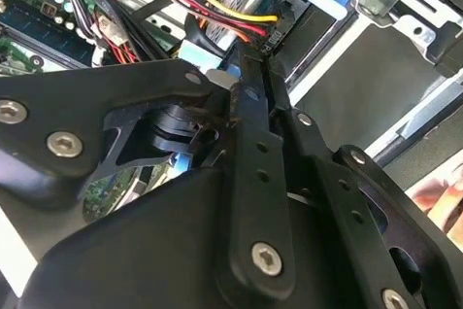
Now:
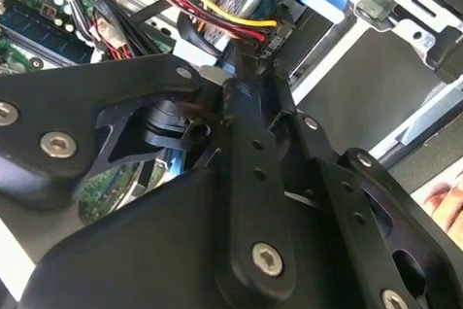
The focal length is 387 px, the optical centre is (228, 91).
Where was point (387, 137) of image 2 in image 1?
[388, 131]
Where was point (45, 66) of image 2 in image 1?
[46, 65]
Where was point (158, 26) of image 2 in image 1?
[158, 24]
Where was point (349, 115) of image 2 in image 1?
[349, 110]
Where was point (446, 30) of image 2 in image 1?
[446, 25]
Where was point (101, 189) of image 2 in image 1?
[101, 187]
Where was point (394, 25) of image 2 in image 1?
[395, 21]
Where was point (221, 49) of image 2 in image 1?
[225, 48]
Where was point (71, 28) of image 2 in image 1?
[72, 26]
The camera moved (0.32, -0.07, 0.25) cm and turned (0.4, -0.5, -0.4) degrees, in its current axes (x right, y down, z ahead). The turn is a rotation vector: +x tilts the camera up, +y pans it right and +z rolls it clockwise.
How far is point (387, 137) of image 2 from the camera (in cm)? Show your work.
In image 1: (388, 131)
Lens distortion: small
With the camera's turn undone = (388, 131) rotated by (-0.4, 0.5, 0.4) degrees = (392, 135)
Parallax in x = 392 - 387 = 5 px, too small to triangulate
Estimated depth ≈ 16.0 cm
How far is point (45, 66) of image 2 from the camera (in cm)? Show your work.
In image 1: (46, 65)
Lens distortion: small
With the camera's turn undone = (46, 65) rotated by (-0.4, 0.5, 0.4) degrees = (50, 67)
Parallax in x = 50 - 45 = 5 px, too small to triangulate
Estimated depth ≈ 33.2 cm
